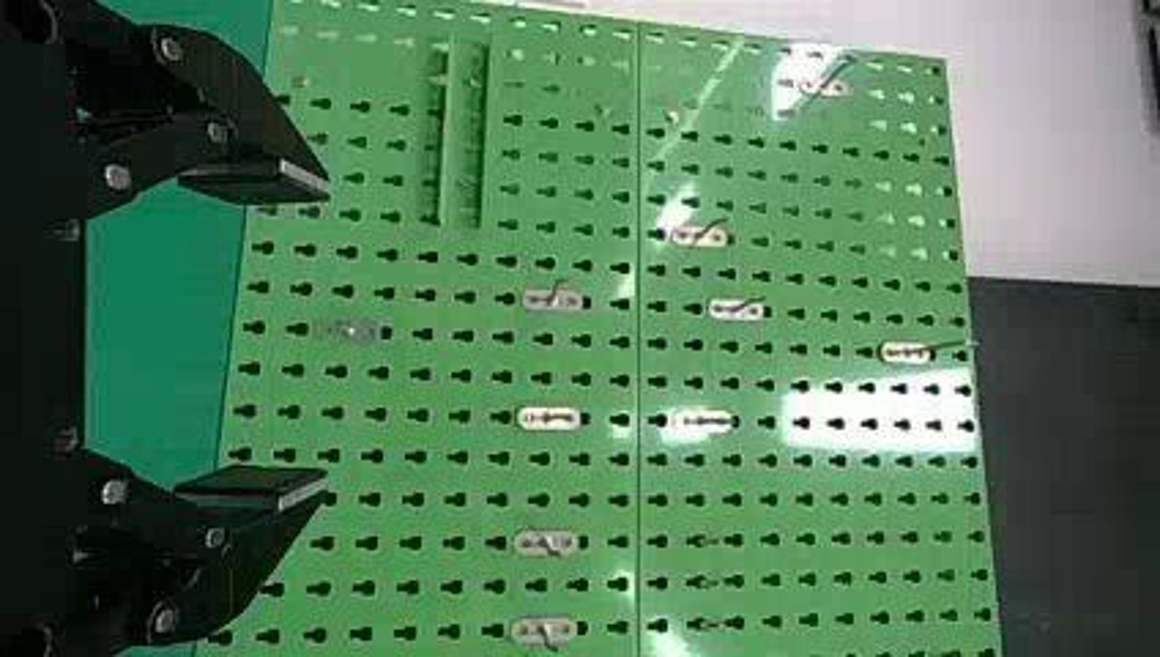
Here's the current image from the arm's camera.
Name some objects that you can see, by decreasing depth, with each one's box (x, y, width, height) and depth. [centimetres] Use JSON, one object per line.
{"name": "green pegboard", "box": [640, 25, 359, 632], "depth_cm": 85.3}
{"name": "green slotted rail", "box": [202, 0, 797, 657], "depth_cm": 85.3}
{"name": "green pegboard", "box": [216, 3, 421, 651], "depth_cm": 81.5}

